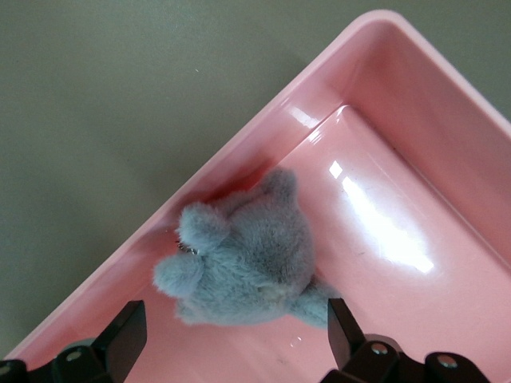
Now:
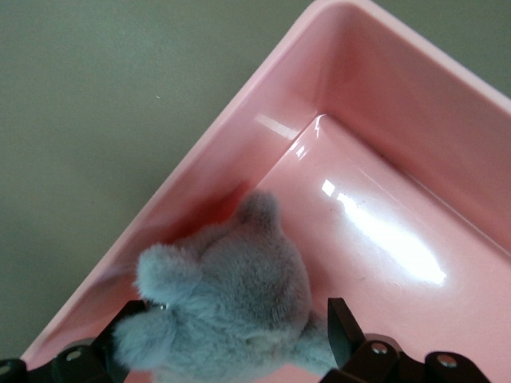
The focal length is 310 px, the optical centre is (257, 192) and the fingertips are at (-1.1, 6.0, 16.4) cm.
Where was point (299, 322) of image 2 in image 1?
[303, 281]
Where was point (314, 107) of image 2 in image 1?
[340, 98]
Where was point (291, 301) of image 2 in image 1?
[298, 263]
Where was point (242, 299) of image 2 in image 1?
[259, 255]
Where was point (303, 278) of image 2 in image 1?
[311, 246]
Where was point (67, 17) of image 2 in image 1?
out of view
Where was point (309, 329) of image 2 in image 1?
[310, 288]
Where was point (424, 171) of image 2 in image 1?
[429, 168]
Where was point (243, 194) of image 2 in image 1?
[267, 169]
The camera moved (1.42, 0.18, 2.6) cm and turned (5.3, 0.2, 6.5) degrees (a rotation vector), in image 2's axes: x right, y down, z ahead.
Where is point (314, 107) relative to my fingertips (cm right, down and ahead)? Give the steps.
In image 1: (340, 98)
Lens distortion: small
Without the rotation = (340, 98) rotated by (-5.3, -0.2, -6.5) degrees = (328, 120)
Disparity in x = 328 - 314 = 14 px
Pixels from centre = 328 - 257 = 71 px
Depth = (focal length × move right - pixels from centre × move ahead) / disparity = (310 × 1.42 - 71 × 2.6) / 14 = (440.2 - 184.6) / 14 = 255.6 / 14 = 18.3 cm
Right of the camera = (x - centre x) × depth / focal length = (314 - 257) × 18.3 / 310 = 3.4 cm
Down from the camera = (y - centre y) × depth / focal length = (107 - 192) × 18.3 / 310 = -5.0 cm
Offset = (right, down, depth) - fingertips = (3.4, -5.0, 18.3) - (-1.1, 6.0, 16.4) = (4.5, -11.0, 1.9) cm
Between the fingers? no
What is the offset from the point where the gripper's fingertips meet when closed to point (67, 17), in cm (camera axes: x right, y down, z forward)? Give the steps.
In image 1: out of view, so can't triangulate
Depth ≈ 23.7 cm
Right of the camera ≈ -14.7 cm
Down from the camera ≈ -13.6 cm
Offset = (right, down, depth) - fingertips = (-14.7, -13.6, 23.7) - (-1.1, 6.0, 16.4) = (-13.6, -19.6, 7.3) cm
Between the fingers? no
